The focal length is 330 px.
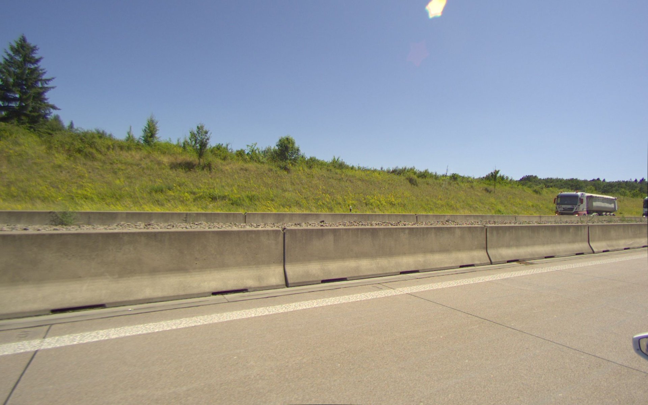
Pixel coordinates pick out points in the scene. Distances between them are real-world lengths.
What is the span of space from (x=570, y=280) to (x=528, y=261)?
2.26 m

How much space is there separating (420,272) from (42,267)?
22.0ft

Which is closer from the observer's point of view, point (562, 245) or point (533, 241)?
point (533, 241)

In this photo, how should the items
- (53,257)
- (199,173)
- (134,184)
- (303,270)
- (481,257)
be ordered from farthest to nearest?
1. (199,173)
2. (134,184)
3. (481,257)
4. (303,270)
5. (53,257)

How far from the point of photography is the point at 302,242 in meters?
6.28

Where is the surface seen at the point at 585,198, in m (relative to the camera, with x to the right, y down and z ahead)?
(31.10, -0.71, 39.94)

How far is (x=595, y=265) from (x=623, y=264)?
2.97 ft

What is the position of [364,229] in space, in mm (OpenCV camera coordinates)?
(809, 503, 7031)

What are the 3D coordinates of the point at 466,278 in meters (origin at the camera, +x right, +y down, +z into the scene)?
(2.91, 1.47, 6.89)

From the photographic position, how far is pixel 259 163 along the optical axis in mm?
35790

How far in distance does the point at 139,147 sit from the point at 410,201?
29.7 metres

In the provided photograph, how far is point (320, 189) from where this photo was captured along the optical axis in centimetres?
3563

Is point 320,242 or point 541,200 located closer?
point 320,242

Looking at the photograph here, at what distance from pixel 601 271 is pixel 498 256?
2.23m

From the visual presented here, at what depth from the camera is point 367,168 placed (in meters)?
46.9

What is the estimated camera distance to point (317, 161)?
42255mm

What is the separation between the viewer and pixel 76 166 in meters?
25.6

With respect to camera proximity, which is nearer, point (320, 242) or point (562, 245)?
point (320, 242)

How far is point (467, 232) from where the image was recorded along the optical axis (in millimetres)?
8784

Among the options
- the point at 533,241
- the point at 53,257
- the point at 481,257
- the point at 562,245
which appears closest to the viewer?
the point at 53,257

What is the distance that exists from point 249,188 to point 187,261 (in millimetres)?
26482

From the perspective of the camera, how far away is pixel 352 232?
6.89 metres

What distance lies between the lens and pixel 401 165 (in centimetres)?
7336
